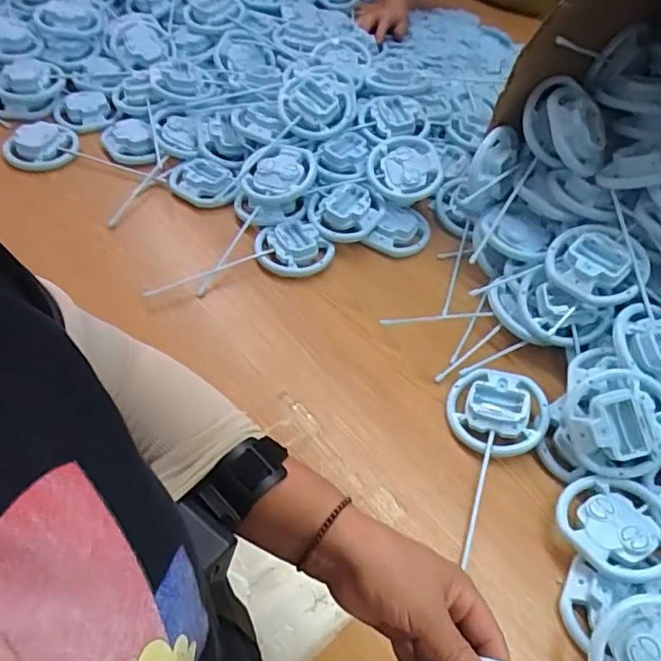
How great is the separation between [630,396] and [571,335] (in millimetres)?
125

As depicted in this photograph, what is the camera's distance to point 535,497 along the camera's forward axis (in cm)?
56.5

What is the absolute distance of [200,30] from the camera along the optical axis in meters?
1.003

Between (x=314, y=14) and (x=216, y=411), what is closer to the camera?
(x=216, y=411)

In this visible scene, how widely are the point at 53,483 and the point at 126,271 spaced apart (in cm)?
60.0

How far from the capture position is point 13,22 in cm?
98.5

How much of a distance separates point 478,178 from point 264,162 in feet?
0.969

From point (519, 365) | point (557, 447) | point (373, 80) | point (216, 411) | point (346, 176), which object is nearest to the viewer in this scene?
point (216, 411)

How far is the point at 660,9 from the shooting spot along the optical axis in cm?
66.7

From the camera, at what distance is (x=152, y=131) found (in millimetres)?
868

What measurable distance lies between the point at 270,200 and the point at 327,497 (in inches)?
19.75

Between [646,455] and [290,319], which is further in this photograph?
[290,319]

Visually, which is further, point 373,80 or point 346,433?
point 373,80

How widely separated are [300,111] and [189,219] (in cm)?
22.8

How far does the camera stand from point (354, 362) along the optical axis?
66.2 cm

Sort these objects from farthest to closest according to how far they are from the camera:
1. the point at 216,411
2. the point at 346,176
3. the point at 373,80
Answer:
the point at 373,80
the point at 346,176
the point at 216,411

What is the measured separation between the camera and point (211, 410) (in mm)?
369

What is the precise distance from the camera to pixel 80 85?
0.938 meters

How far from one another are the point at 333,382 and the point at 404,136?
1.308 ft

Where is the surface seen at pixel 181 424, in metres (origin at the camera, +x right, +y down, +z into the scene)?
(-0.096, 0.061, 0.359)

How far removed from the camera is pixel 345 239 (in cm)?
76.1

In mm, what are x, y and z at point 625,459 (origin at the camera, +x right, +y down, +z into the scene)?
(278, 122, 529)

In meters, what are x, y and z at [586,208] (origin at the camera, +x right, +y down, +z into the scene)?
(0.298, -0.143, 0.660)
